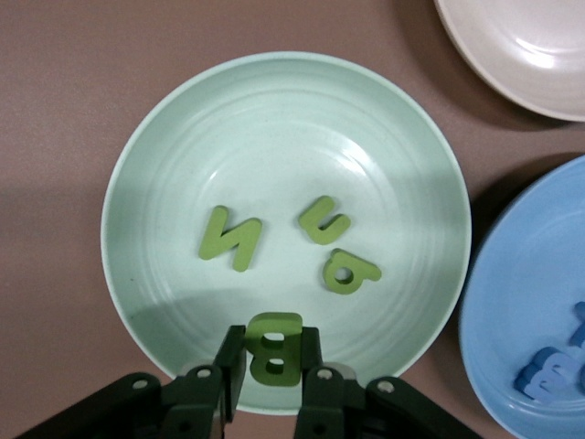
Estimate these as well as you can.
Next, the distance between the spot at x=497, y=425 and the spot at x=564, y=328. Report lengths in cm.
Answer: ~8.3 cm
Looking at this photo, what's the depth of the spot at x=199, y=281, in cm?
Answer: ~20.9 cm
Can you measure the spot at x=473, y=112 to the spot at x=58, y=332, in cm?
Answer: ~28.3 cm
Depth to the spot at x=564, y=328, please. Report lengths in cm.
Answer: ~23.4 cm
